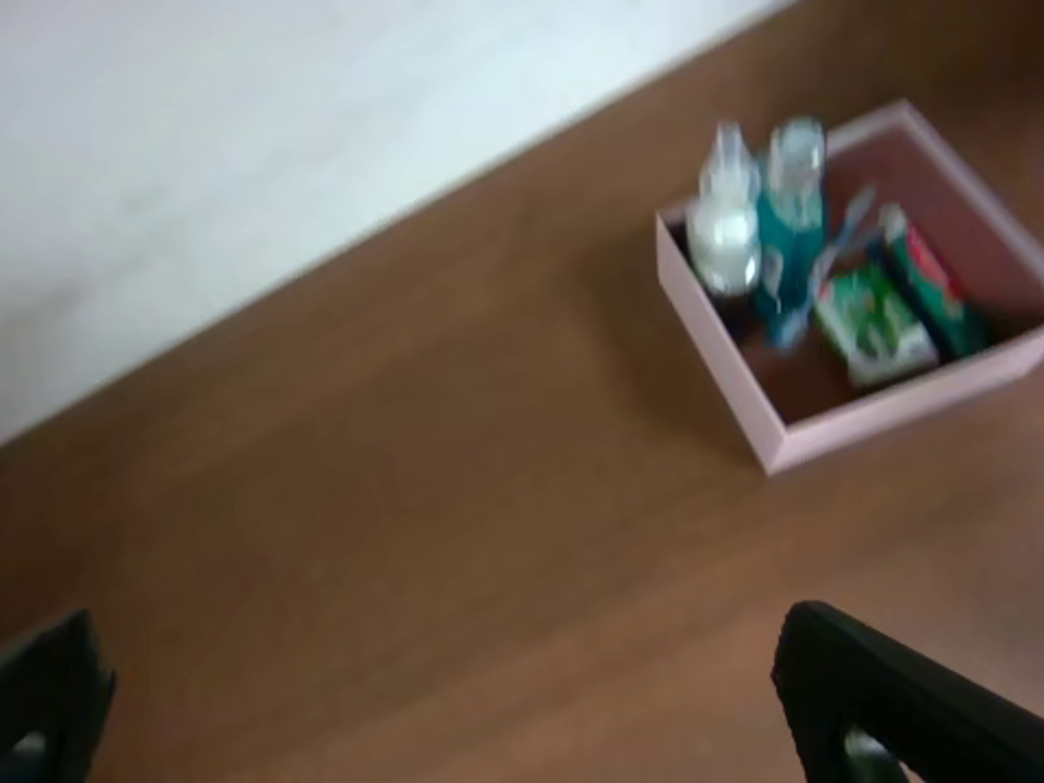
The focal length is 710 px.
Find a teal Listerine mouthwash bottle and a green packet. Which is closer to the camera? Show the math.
Teal Listerine mouthwash bottle: pixel (792, 199), depth ≈ 45.4 cm
Green packet: pixel (871, 325), depth ≈ 52.0 cm
Comparison: 45.4 < 52.0
Closer: teal Listerine mouthwash bottle
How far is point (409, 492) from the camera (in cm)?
61.0
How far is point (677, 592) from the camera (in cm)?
51.7
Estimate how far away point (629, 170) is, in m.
0.665
